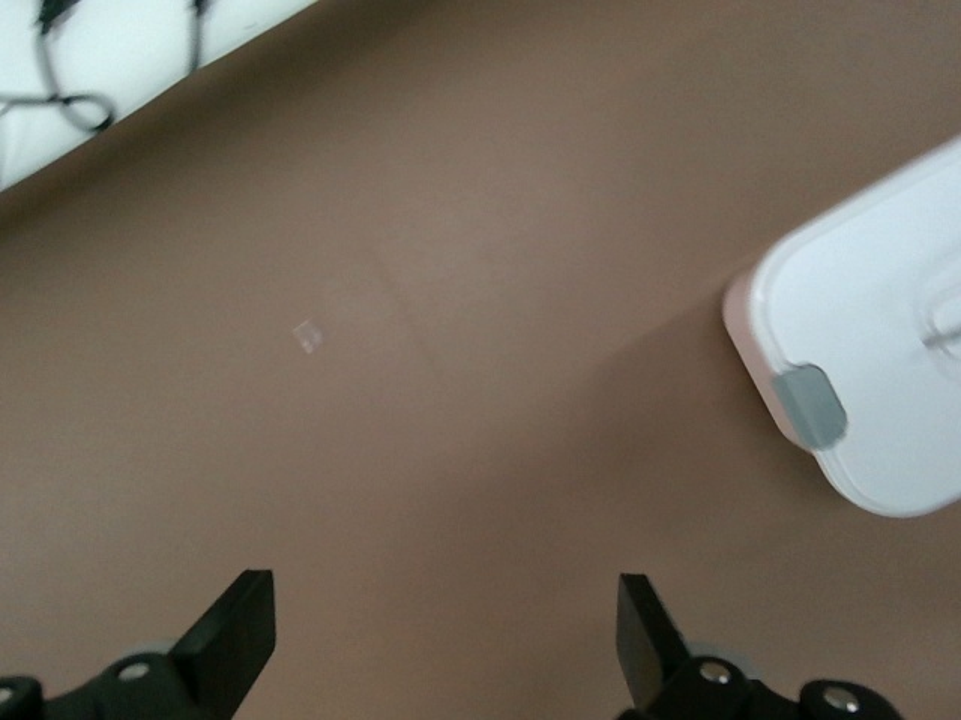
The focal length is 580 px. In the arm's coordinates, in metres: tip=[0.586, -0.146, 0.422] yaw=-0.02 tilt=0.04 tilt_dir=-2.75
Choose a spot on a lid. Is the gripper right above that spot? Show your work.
Lid: pixel (856, 296)
Going straight down, the gripper lands at: (492, 385)
Gap right in the image ≈ 0.270 m
Gap up in the image ≈ 0.080 m
Image right, in the arm's axes = (cos(yaw), sin(yaw)) = (cos(-0.02), sin(-0.02)) = (1.000, -0.020)
Image up, in the arm's axes = (-sin(yaw), cos(yaw)) = (0.020, 1.000)
Move = gap right · image right + gap up · image up = 0.270 · (1.000, -0.020) + 0.080 · (0.020, 1.000) = (0.272, 0.075) m
Goal = tip + move = (0.586, -0.146) + (0.272, 0.075) = (0.858, -0.071) m
Length of the move = √(0.272² + 0.075²) = 0.282 m
Lined up (within 0.02 m)? 0.282 ≥ 0.02, so no
